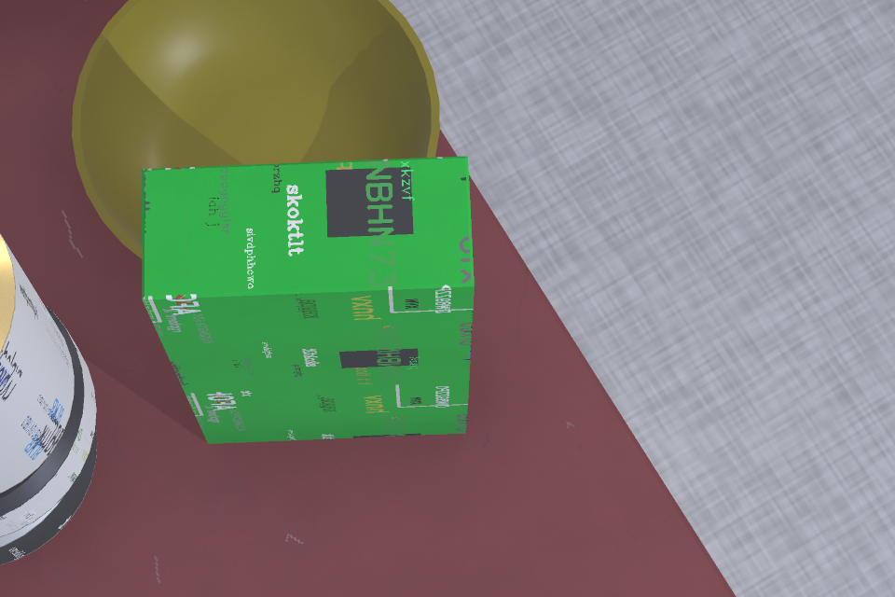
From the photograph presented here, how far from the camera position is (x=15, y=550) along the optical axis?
0.74 metres

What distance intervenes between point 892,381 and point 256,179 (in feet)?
3.98

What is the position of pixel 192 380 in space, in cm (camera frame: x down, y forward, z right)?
(2.6, 68.1, -8.0)

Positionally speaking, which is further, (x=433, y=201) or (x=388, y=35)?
(x=388, y=35)

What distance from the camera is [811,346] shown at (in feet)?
5.75

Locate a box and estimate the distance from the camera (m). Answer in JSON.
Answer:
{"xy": [314, 295], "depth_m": 0.599}

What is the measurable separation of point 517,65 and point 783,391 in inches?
13.77

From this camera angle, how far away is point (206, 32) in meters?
0.80

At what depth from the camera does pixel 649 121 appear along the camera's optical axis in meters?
1.81

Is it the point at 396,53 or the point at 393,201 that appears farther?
the point at 396,53

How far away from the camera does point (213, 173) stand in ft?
1.99

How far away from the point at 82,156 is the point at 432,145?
0.401 feet

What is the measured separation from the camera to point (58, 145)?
79.9 centimetres

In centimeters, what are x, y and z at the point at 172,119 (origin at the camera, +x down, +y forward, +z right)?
(-6.5, 79.8, -10.1)

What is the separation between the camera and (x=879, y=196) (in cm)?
178.9

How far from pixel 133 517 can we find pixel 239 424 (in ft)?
0.18

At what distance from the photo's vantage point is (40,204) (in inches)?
31.22

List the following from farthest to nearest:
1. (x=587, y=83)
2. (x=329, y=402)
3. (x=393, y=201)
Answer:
1. (x=587, y=83)
2. (x=329, y=402)
3. (x=393, y=201)
